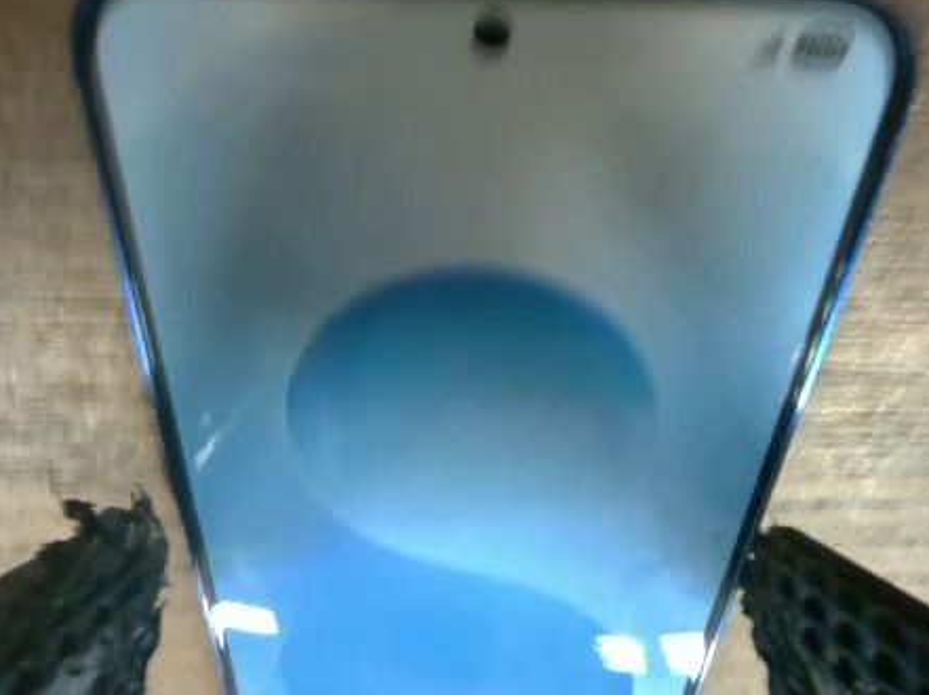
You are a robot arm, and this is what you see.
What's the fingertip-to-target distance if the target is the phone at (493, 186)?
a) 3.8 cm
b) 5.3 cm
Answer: b
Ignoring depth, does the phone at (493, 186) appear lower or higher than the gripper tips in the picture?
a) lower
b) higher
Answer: b
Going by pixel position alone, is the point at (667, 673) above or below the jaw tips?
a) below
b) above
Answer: a
